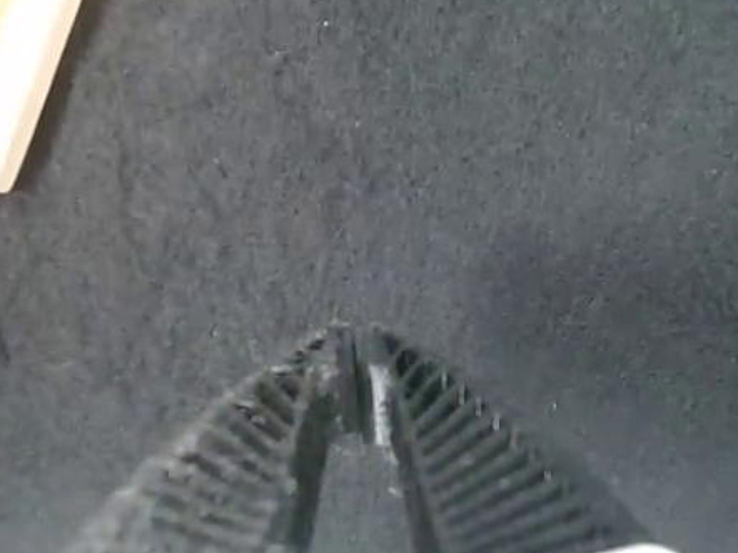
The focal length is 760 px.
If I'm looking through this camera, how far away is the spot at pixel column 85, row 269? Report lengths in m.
Around 0.174 meters.
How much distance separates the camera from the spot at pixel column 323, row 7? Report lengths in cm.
Around 16.9 centimeters.
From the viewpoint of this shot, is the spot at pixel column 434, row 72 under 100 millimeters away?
No.
